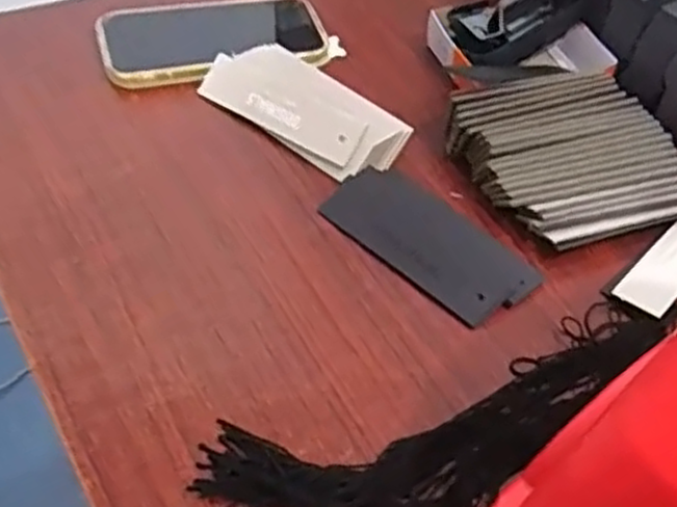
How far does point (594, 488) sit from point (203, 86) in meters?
0.401

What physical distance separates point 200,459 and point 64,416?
0.235 feet

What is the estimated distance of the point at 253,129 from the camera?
549 mm

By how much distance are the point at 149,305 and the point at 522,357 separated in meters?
0.206

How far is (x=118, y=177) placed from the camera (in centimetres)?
52.2

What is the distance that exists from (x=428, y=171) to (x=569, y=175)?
91mm

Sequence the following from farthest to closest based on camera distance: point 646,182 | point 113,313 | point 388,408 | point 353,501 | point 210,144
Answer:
1. point 210,144
2. point 646,182
3. point 113,313
4. point 388,408
5. point 353,501

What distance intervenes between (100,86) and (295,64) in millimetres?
134

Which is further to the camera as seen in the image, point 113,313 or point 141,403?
point 113,313

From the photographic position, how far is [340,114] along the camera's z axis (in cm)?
52.5

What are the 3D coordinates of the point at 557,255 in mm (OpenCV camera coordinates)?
(136, 1, 476)

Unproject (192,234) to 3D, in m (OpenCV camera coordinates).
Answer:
(-0.084, -0.011, 0.486)

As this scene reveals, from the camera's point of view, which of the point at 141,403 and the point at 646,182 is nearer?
the point at 141,403

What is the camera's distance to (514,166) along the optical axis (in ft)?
1.599

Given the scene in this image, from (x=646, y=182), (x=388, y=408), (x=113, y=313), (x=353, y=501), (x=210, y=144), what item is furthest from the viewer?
(x=210, y=144)

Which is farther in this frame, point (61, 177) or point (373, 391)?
point (61, 177)

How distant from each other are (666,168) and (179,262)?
0.311 m

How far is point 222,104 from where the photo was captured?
1.851ft

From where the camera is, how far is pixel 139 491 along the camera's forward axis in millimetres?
371

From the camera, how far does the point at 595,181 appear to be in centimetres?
49.2

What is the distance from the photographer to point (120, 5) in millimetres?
631

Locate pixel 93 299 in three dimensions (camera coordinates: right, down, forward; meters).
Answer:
(-0.131, 0.026, 0.450)

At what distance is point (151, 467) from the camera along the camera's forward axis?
0.380 m
